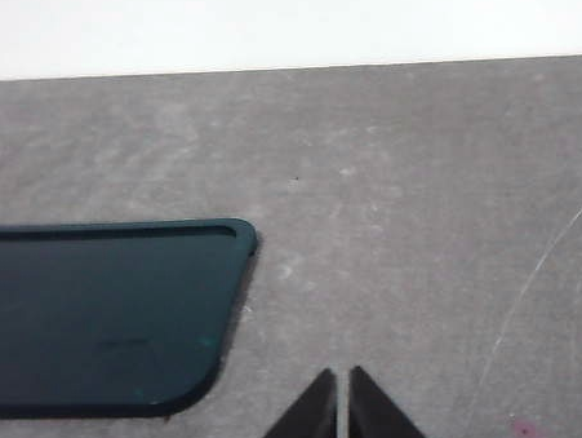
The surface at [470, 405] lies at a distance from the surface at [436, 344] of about 41 mm.
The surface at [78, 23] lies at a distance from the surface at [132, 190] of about 354 mm.
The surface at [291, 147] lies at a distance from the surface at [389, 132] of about 90 mm.
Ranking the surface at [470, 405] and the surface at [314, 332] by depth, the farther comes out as the surface at [314, 332].
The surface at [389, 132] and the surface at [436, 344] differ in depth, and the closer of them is the surface at [436, 344].
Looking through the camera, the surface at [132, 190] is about 474 mm away.
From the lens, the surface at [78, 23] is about 731 mm away.
